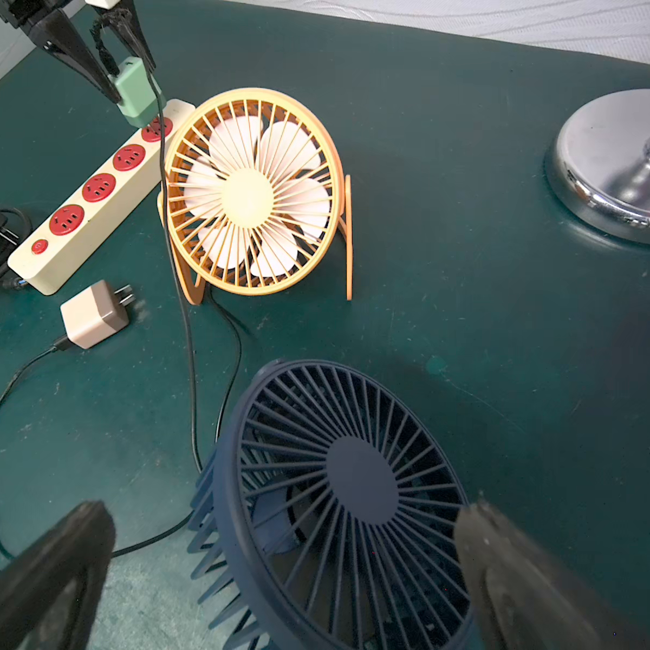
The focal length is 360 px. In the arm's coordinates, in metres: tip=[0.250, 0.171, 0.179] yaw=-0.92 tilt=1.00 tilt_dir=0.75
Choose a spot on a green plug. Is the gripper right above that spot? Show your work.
Green plug: at (137, 92)
Where the gripper would land: (297, 533)
Offset right in the picture ≈ -0.151 m
Offset up in the picture ≈ 0.353 m
Picture right, in the arm's axes = (cos(yaw), sin(yaw)) = (cos(-0.92), sin(-0.92)) = (0.606, -0.796)
Picture up, in the arm's axes = (-sin(yaw), cos(yaw)) = (0.796, 0.606)
Move = offset right · picture right + offset up · picture up = -0.151 · (0.606, -0.796) + 0.353 · (0.796, 0.606) = (0.189, 0.334) m
New position = tip + move = (0.250, 0.171) + (0.189, 0.334) = (0.439, 0.505) m
Distance to move = √(0.189² + 0.334²) = 0.384 m
Lined up (within 0.02 m)? 0.384 ≥ 0.02, so no
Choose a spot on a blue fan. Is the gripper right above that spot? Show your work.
Blue fan: at (342, 494)
Where the gripper would land: (297, 533)
Offset right in the picture ≈ 0.019 m
Offset up in the picture ≈ 0.015 m
Picture right, in the arm's axes = (cos(yaw), sin(yaw)) = (cos(-0.92), sin(-0.92)) = (0.606, -0.796)
Picture up, in the arm's axes = (-sin(yaw), cos(yaw)) = (0.796, 0.606)
Move = offset right · picture right + offset up · picture up = 0.019 · (0.606, -0.796) + 0.015 · (0.796, 0.606) = (0.023, -0.006) m
New position = tip + move = (0.250, 0.171) + (0.023, -0.006) = (0.273, 0.165) m
Distance to move = √(0.023² + (-0.006)²) = 0.024 m
Lined up (within 0.02 m)? 0.024 ≥ 0.02, so no
